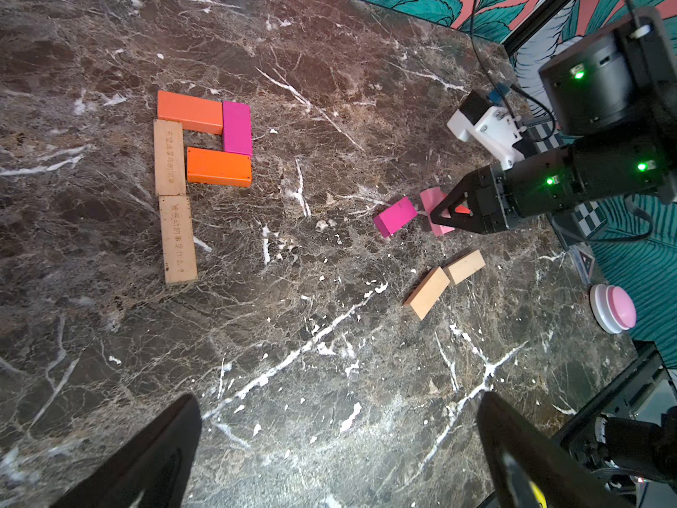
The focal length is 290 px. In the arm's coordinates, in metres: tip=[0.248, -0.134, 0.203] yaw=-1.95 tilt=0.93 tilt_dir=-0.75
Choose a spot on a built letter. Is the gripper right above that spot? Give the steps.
Built letter: at (170, 158)
Where the gripper would land: (244, 381)
Error right in the picture ~ -0.089 m
Error up in the picture ~ 0.183 m
Picture right, in the arm's axes = (cos(yaw), sin(yaw)) = (cos(-1.95), sin(-1.95)) = (-0.370, -0.929)
Picture up, in the arm's axes = (-sin(yaw), cos(yaw)) = (0.929, -0.370)
Move = error right * picture right + error up * picture up = -0.089 * (-0.370, -0.929) + 0.183 * (0.929, -0.370) = (0.203, 0.015) m
Target = tip + move = (0.248, -0.134) + (0.203, 0.015) = (0.451, -0.119) m
Distance to move = sqrt(0.203**2 + 0.015**2) = 0.204 m
Lined up (within 0.02 m)? 0.204 >= 0.02, so no
